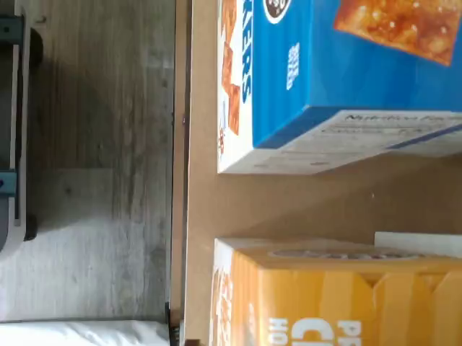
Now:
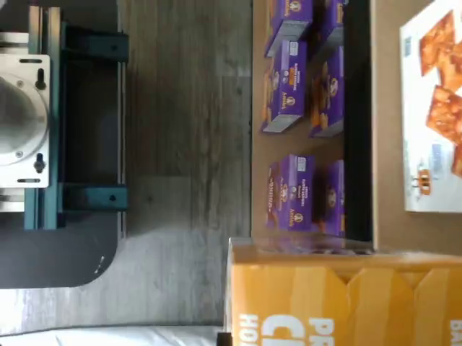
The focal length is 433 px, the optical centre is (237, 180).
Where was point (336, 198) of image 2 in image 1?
hidden
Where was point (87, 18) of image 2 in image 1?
out of view
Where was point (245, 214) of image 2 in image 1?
[170, 207]
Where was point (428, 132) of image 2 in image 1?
[224, 92]
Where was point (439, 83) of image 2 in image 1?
[227, 42]
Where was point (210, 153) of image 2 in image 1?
[133, 145]
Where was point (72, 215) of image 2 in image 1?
out of view
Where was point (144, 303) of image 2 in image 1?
[61, 299]
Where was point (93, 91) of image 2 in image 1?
out of view
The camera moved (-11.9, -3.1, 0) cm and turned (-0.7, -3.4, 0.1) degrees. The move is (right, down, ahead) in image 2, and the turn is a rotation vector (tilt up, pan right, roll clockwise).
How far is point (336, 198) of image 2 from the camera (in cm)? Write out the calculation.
In image 1: hidden, so can't triangulate
Estimated depth ≈ 80.1 cm
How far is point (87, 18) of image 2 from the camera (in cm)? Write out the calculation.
In image 1: out of view, so can't triangulate
Estimated depth ≈ 70.9 cm
